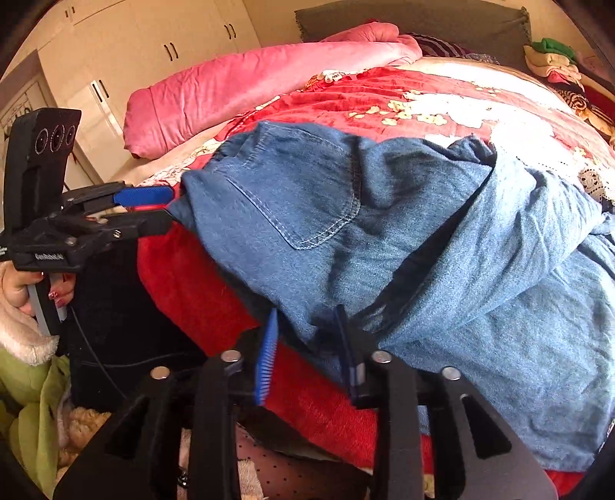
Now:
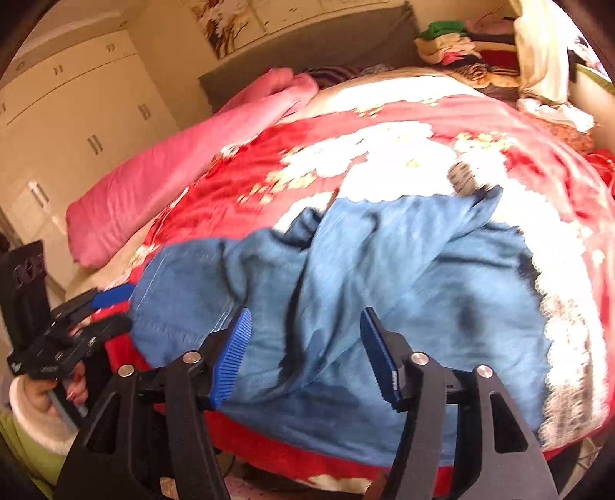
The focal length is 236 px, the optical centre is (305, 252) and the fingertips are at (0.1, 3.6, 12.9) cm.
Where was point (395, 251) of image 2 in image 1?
[561, 213]
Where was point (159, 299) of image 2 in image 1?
[249, 177]
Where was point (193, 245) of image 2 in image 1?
[309, 129]
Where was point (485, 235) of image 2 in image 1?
[608, 244]
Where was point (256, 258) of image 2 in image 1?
[421, 157]
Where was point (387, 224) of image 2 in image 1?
[552, 186]
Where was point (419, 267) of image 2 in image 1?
[577, 241]
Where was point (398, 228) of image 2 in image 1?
[559, 194]
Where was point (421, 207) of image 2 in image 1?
[569, 189]
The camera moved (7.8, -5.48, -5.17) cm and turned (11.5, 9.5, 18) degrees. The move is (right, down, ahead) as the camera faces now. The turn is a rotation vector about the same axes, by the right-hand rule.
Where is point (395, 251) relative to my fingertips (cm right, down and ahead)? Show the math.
Same point in image 1: (561, 213)
Lens distortion: too large to triangulate
Estimated depth ~ 17.2 cm
Right of the camera ~ 6.9 cm
Down from the camera ~ -0.1 cm
From the fingertips = (right, down, depth) - fingertips = (6.9, -0.1, 17.2) - (0.1, 3.6, 12.9) = (6.8, -3.7, 4.3) cm
Between the fingers? no
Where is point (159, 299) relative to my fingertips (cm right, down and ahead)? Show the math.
Same point in image 1: (249, 177)
Lens distortion: too large to triangulate
Estimated depth ~ 22.6 cm
Right of the camera ~ -16.5 cm
Down from the camera ~ 5.2 cm
From the fingertips = (right, down, depth) - fingertips = (-16.5, 5.2, 22.6) - (0.1, 3.6, 12.9) = (-16.6, 1.6, 9.7) cm
Between the fingers? no
